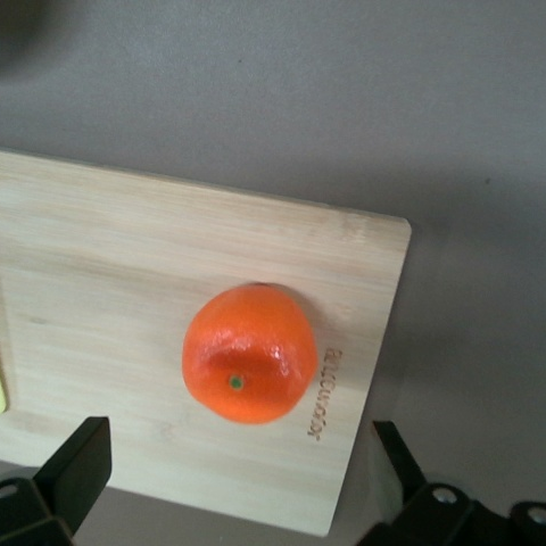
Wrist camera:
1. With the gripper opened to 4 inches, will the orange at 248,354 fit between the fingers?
Yep.
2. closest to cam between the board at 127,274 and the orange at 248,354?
The orange.
